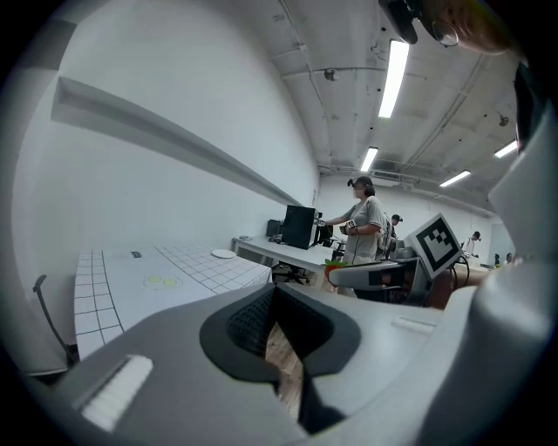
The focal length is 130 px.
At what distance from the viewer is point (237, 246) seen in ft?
4.54

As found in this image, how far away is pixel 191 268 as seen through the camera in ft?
1.70

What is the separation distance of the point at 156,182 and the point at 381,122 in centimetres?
359.4

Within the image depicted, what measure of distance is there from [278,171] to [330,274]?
5.606 feet

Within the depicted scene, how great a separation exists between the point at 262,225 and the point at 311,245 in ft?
2.42

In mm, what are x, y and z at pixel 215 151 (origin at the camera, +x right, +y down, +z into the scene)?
(-474, -541, 891)

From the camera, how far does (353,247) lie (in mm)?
1240

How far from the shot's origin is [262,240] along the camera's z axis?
159.7 cm

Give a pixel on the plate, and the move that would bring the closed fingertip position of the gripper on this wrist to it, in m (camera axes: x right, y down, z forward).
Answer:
(224,253), offset (-0.347, 0.158, 0.689)

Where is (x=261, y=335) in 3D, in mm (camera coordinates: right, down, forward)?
(-11, 86, 80)

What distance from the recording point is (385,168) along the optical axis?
3.35m

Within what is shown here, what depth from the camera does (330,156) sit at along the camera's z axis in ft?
10.63

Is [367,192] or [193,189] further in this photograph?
[367,192]

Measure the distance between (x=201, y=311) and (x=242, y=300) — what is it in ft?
0.09

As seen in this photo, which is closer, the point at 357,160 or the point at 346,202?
the point at 357,160

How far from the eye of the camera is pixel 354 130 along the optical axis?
234.9 centimetres

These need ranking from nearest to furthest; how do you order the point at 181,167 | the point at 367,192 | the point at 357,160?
the point at 181,167 < the point at 367,192 < the point at 357,160

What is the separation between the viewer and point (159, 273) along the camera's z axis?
1.298 ft
